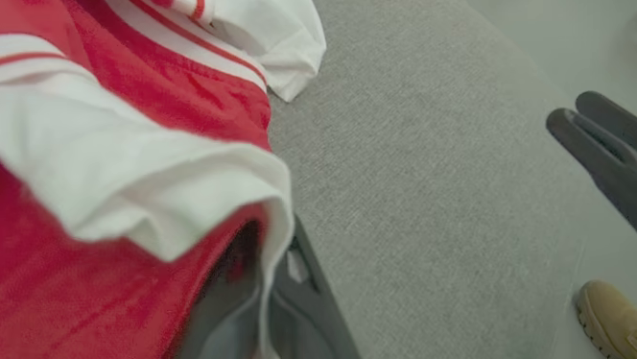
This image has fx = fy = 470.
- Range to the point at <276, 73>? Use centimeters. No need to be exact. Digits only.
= 24
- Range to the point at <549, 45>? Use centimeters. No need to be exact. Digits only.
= 169
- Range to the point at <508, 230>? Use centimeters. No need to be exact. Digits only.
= 30
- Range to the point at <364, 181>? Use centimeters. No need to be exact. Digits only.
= 24
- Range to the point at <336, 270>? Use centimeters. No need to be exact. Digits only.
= 20
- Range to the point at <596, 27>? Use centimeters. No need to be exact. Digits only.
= 201
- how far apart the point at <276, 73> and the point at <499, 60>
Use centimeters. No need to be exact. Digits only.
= 26
